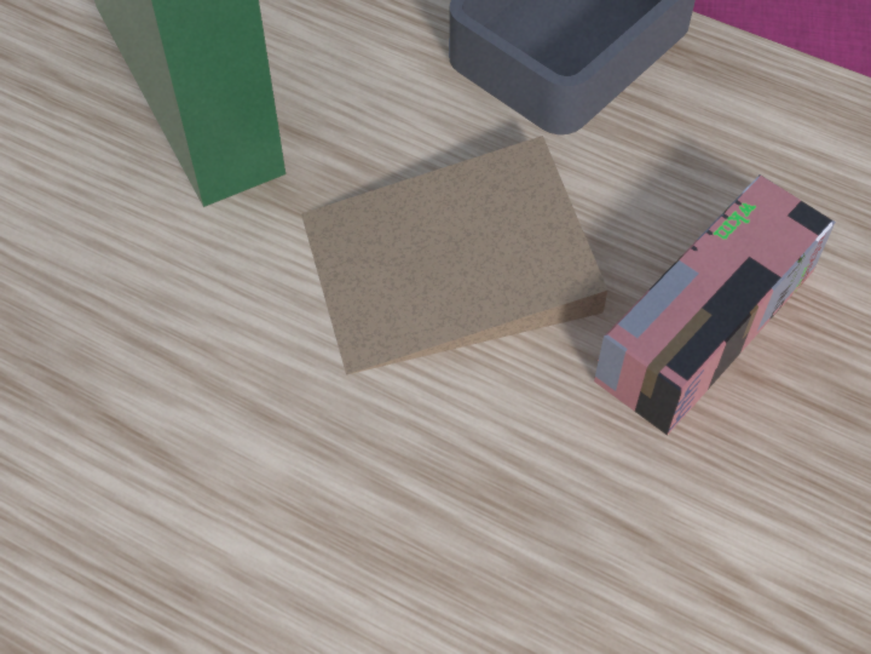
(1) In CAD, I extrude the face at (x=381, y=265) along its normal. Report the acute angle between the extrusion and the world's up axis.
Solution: 9 deg.
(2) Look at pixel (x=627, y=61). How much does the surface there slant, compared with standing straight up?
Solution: 0 deg.
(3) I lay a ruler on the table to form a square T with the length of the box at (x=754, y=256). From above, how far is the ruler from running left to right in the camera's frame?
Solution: 42 deg.
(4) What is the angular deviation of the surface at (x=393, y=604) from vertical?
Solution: 90 deg.
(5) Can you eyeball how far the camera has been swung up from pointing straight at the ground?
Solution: 32 deg.
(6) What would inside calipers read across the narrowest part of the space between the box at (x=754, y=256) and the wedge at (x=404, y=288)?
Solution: 0.014 m.
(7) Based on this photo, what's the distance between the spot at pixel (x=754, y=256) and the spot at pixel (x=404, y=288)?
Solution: 0.115 m.
